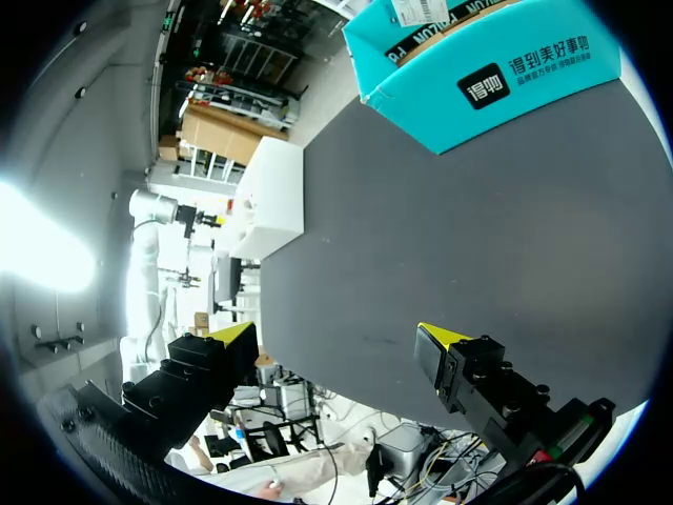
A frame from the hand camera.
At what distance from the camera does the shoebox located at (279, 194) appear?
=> Approximately 0.59 m
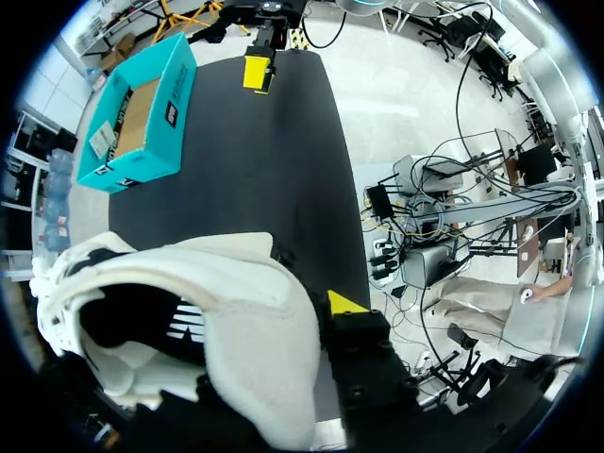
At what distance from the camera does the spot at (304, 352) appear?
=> Approximately 0.06 m
